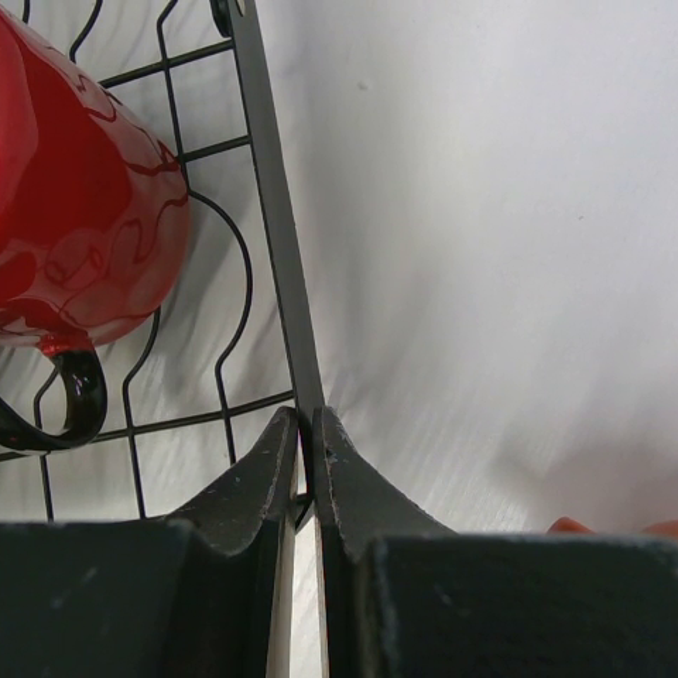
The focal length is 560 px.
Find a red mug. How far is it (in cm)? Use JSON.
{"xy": [30, 208], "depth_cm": 11.7}
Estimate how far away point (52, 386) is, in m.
0.221
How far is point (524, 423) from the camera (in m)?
0.191
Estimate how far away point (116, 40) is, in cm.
22.6
